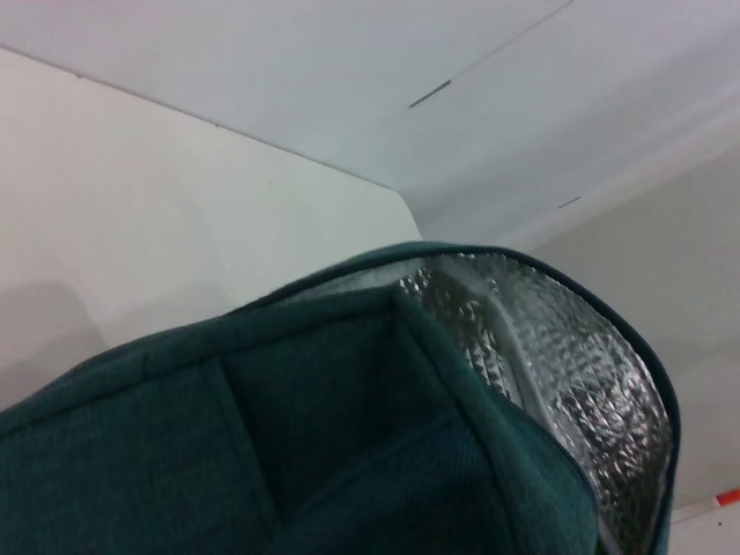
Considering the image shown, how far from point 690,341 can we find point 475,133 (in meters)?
0.874

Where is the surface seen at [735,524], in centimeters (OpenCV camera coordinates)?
(76.8, 50.3, 146.1)

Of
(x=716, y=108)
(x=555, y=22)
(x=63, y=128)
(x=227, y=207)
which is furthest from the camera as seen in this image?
(x=716, y=108)

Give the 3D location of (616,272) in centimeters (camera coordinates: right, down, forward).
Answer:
(51.4, -1.7, 143.6)

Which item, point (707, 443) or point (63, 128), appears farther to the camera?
point (707, 443)

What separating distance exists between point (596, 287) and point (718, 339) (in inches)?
9.71

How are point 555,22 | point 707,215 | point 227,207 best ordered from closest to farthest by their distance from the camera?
point 227,207 < point 555,22 < point 707,215

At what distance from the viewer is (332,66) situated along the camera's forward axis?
521 mm

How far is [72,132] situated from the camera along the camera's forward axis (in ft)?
1.300

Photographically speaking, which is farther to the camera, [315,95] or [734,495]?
[734,495]

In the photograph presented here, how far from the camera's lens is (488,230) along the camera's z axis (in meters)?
1.236

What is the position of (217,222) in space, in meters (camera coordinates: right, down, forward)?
(-0.099, -0.040, 0.483)

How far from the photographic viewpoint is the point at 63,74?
1.348 ft

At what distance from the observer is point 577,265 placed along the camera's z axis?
1.461 m

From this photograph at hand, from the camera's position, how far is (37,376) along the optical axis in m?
0.306

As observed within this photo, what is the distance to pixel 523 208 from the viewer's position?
117.2 centimetres

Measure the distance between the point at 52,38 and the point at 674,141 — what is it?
1006 mm

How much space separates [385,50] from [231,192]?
0.512ft

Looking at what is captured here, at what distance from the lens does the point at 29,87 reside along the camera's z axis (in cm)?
38.2

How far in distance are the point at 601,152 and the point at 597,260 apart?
470 millimetres

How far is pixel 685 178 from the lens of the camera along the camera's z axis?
138.2 centimetres

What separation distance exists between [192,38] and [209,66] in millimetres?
35

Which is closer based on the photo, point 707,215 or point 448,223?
point 448,223
